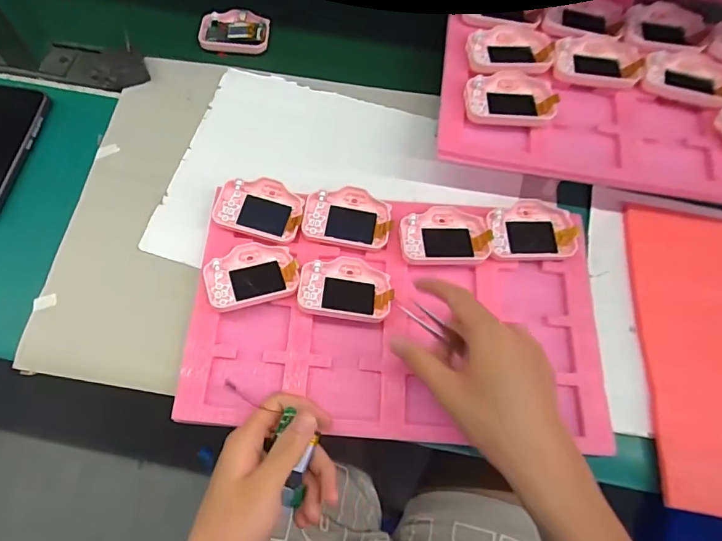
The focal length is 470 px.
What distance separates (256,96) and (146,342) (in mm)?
300

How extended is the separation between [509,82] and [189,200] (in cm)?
34.9

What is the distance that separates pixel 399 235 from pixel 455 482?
1.185 feet

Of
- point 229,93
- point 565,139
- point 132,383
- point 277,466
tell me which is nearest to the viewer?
point 277,466

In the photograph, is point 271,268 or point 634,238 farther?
point 634,238

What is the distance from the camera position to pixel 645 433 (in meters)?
0.432

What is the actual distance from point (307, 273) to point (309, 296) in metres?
0.023

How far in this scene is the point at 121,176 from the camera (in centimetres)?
47.3

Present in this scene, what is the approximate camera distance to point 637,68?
1.633 ft

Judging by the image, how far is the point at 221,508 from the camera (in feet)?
1.020

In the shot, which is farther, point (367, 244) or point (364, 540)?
point (364, 540)

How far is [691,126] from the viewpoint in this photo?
496mm

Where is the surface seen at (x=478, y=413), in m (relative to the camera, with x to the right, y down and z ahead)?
(0.078, 0.097, 0.324)

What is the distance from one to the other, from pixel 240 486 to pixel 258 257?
20.5cm

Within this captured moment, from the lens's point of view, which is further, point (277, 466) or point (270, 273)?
point (270, 273)

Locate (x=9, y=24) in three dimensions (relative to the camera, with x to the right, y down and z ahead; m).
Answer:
(-0.371, -0.259, 0.459)

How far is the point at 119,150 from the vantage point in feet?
1.595

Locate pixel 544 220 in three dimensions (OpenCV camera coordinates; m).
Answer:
(0.180, -0.050, 0.479)

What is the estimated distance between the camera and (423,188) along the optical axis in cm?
49.2

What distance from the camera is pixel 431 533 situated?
0.543 meters

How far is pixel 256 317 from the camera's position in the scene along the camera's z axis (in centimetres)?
42.5

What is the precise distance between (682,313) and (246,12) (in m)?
0.624

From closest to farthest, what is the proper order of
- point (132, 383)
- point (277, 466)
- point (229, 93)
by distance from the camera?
1. point (277, 466)
2. point (132, 383)
3. point (229, 93)
